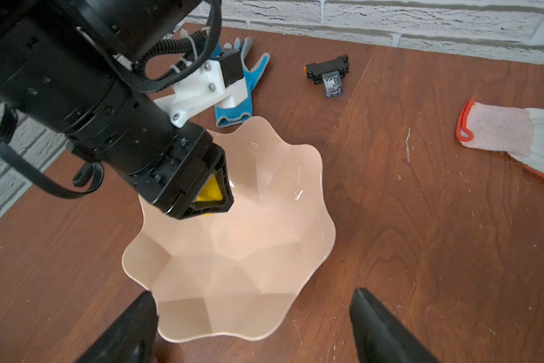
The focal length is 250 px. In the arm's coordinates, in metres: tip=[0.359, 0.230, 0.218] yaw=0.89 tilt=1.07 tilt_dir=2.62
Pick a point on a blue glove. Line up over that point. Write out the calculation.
Blue glove: pixel (232, 117)
Spot straight below the gripper: (308, 324)
Gap right in the image ≈ -0.094 m
Gap up in the image ≈ 0.294 m
Image right, in the arm's axes = (cos(yaw), sin(yaw)) = (cos(0.89), sin(0.89)) = (0.629, 0.777)
Image up, in the arm's axes = (-sin(yaw), cos(yaw)) = (-0.777, 0.629)
Move = gap right * image right + gap up * image up = -0.094 * (0.629, 0.777) + 0.294 * (-0.777, 0.629) = (-0.288, 0.112) m
Goal = tip + move = (0.359, 0.230) + (-0.288, 0.112) = (0.071, 0.342) m
Distance to move = sqrt((-0.288)^2 + 0.112^2) = 0.309 m
Lined up before moving (within 0.02 m)? 0.309 >= 0.02, so no
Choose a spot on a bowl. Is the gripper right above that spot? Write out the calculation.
Bowl: pixel (224, 269)
Spot straight below the gripper: (308, 324)
Gap right in the image ≈ -0.095 m
Gap up in the image ≈ 0.057 m
Image right, in the arm's axes = (cos(yaw), sin(yaw)) = (cos(0.89), sin(0.89)) = (0.629, 0.777)
Image up, in the arm's axes = (-sin(yaw), cos(yaw)) = (-0.777, 0.629)
Move = gap right * image right + gap up * image up = -0.095 * (0.629, 0.777) + 0.057 * (-0.777, 0.629) = (-0.104, -0.038) m
Goal = tip + move = (0.359, 0.230) + (-0.104, -0.038) = (0.255, 0.192) m
Distance to move = sqrt((-0.104)^2 + (-0.038)^2) = 0.111 m
Lined up (within 0.02 m)? 0.111 >= 0.02, so no
